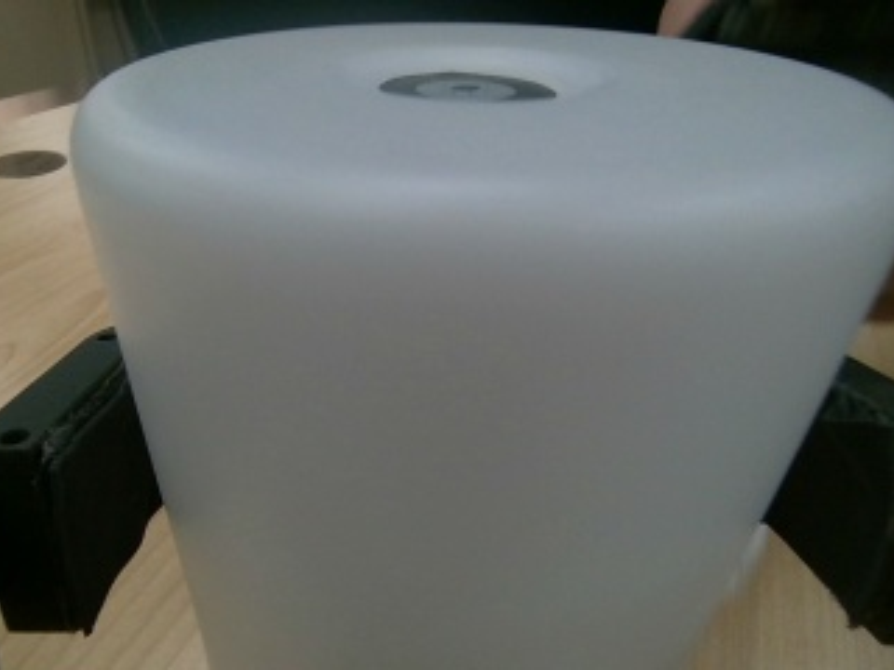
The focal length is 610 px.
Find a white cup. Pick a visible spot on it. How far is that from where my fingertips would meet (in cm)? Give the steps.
Where the fingertips would meet: pixel (431, 346), depth ≈ 11.2 cm
White cup: pixel (498, 249), depth ≈ 4.4 cm
Forward = object depth − fingertip depth = 4.4 − 11.2 = -6.8 cm
Right of the fingertips ≈ -0.1 cm
Down from the fingertips ≈ -0.8 cm
Total distance = √(forward² + right² + down²) = √((-6.8)² + (-0.1)² + (-0.8)²) = 6.8 cm
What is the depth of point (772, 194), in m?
0.045
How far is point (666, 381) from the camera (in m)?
0.048
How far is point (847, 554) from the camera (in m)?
0.072
